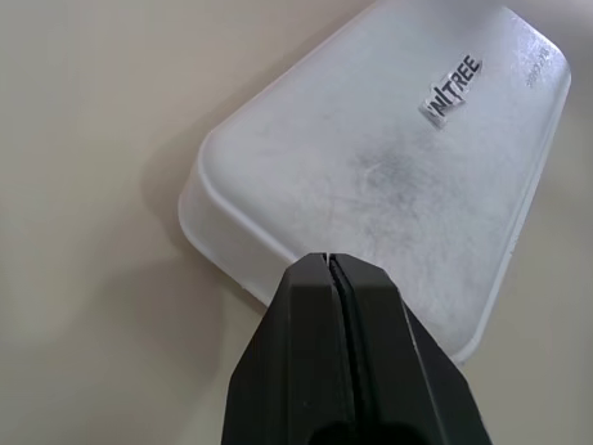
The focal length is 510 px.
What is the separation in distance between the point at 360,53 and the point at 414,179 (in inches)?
1.93

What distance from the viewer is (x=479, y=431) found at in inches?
2.34

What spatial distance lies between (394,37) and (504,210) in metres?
0.072

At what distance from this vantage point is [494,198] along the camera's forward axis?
151mm

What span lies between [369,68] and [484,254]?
67 mm

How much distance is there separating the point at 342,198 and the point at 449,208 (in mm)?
34

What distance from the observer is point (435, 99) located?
0.548 ft

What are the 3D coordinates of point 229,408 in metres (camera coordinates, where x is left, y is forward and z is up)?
(0.008, 0.062, -0.023)

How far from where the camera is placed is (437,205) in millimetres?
139

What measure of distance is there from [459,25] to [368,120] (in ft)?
0.285

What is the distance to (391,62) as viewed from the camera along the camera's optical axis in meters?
0.168

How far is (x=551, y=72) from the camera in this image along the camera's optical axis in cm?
21.4

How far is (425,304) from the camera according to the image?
0.397 feet

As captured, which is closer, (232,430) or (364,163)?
(232,430)

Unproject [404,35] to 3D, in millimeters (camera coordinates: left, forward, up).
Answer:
(-38, 180, 66)

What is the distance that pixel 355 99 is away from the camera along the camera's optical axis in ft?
0.490

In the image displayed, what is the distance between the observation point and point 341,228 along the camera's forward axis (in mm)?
122

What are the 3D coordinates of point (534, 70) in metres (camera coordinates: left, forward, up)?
(-0.098, 0.209, 0.063)

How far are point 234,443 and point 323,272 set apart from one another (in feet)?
0.106
